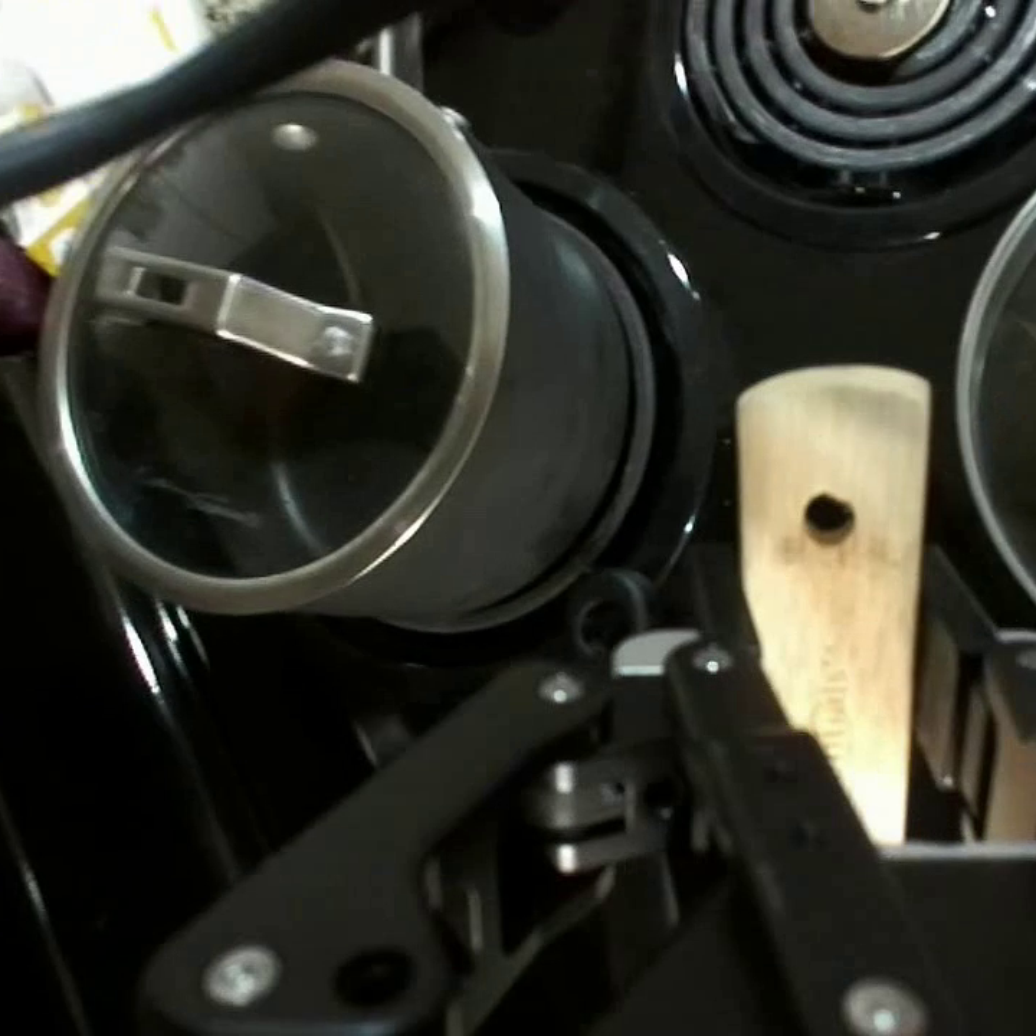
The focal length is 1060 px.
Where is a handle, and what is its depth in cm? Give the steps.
Pixel: (212, 300)
Edge pixels: (101, 267), (369, 352)
Size in the image = sqrt((369 - 101)^2 + (352 - 267)^2) = 281 px
Real size: about 7.9 cm
Distance from the camera = focal length * real size / size in the image = 1060 * 7.9 / 281 = 29.8 cm
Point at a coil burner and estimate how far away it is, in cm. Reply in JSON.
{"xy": [877, 112], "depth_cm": 38.8}
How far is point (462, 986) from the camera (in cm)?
9.3
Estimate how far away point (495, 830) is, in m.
0.100
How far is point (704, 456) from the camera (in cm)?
40.2
